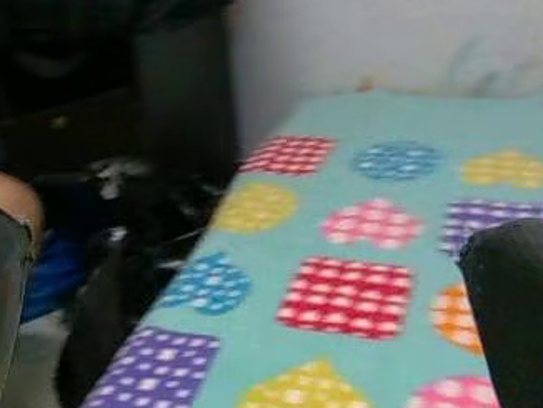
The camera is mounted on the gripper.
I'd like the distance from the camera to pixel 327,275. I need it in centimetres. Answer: roughly 80.2 cm
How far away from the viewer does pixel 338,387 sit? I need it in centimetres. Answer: roughly 64.6 cm
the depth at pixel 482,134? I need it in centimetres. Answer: roughly 108.8 cm
